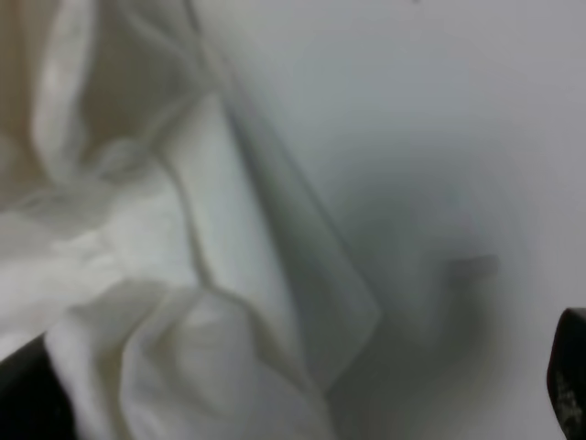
Comparing pixel (555, 123) with pixel (352, 21), the nearer to the camera is pixel (352, 21).
The image puts pixel (433, 136) at a depth of 267mm.
distance from pixel (555, 123) to pixel (377, 27) is roughly 109mm
The distance between the lens and pixel (421, 49) is 265mm.
As the crow flies, pixel (433, 136) to pixel (352, 21) is 65mm.
The direct distance between pixel (421, 49) and pixel (387, 224) works out to 85mm.
